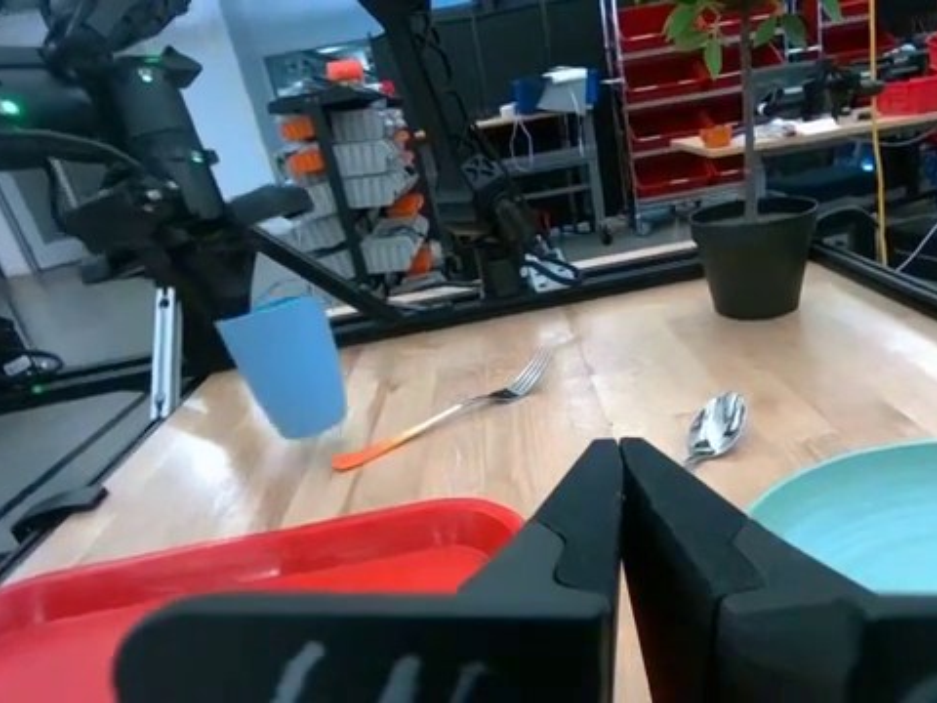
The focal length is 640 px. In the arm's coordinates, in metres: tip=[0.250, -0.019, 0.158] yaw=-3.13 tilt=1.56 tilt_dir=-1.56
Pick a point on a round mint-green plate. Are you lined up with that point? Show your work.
Round mint-green plate: pixel (930, 516)
Where the gripper would land, going straight down: below the picture
Error right in the picture ≈ 0.147 m
Error up in the picture ≈ 0.159 m
Picture right, in the arm's axes = (cos(yaw), sin(yaw)) = (cos(-3.13), sin(-3.13)) = (-1.000, -0.012)
Picture up, in the arm's axes = (-sin(yaw), cos(yaw)) = (0.012, -1.000)
Move = error right * picture right + error up * picture up = 0.147 * (-1.000, -0.012) + 0.159 * (0.012, -1.000) = (-0.145, -0.161) m
Goal = tip + move = (0.250, -0.019) + (-0.145, -0.161) = (0.105, -0.180) m
Length of the move = sqrt((-0.145)^2 + (-0.161)^2) = 0.217 m
Lined up (within 0.02 m)? 0.217 >= 0.02, so no
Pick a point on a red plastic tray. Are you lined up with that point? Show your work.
Red plastic tray: pixel (24, 647)
Where the gripper would land, going straight down: below the picture
Error right in the picture ≈ -0.333 m
Error up in the picture ≈ 0.168 m
Picture right, in the arm's axes = (cos(yaw), sin(yaw)) = (cos(-3.13), sin(-3.13)) = (-1.000, -0.012)
Picture up, in the arm's axes = (-sin(yaw), cos(yaw)) = (0.012, -1.000)
Move = error right * picture right + error up * picture up = -0.333 * (-1.000, -0.012) + 0.168 * (0.012, -1.000) = (0.335, -0.164) m
Goal = tip + move = (0.250, -0.019) + (0.335, -0.164) = (0.585, -0.183) m
Length of the move = sqrt(0.335^2 + (-0.164)^2) = 0.373 m
Lined up (within 0.02 m)? 0.373 >= 0.02, so no
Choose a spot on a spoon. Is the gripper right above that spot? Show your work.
Spoon: pixel (717, 426)
Where the gripper would land, going straight down: below the picture
Error right in the picture ≈ 0.069 m
Error up in the picture ≈ 0.263 m
Picture right, in the arm's axes = (cos(yaw), sin(yaw)) = (cos(-3.13), sin(-3.13)) = (-1.000, -0.012)
Picture up, in the arm's axes = (-sin(yaw), cos(yaw)) = (0.012, -1.000)
Move = error right * picture right + error up * picture up = 0.069 * (-1.000, -0.012) + 0.263 * (0.012, -1.000) = (-0.066, -0.264) m
Goal = tip + move = (0.250, -0.019) + (-0.066, -0.264) = (0.184, -0.283) m
Length of the move = sqrt((-0.066)^2 + (-0.264)^2) = 0.272 m
Lined up (within 0.02 m)? 0.272 >= 0.02, so no
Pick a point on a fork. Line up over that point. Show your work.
Fork: pixel (514, 391)
Where the gripper would land, going straight down: below the picture
Error right in the picture ≈ -0.071 m
Error up in the picture ≈ 0.393 m
Picture right, in the arm's axes = (cos(yaw), sin(yaw)) = (cos(-3.13), sin(-3.13)) = (-1.000, -0.012)
Picture up, in the arm's axes = (-sin(yaw), cos(yaw)) = (0.012, -1.000)
Move = error right * picture right + error up * picture up = -0.071 * (-1.000, -0.012) + 0.393 * (0.012, -1.000) = (0.076, -0.392) m
Goal = tip + move = (0.250, -0.019) + (0.076, -0.392) = (0.326, -0.411) m
Length of the move = sqrt(0.076^2 + (-0.392)^2) = 0.399 m
Lined up before the move (within 0.02 m)? 0.399 >= 0.02, so no
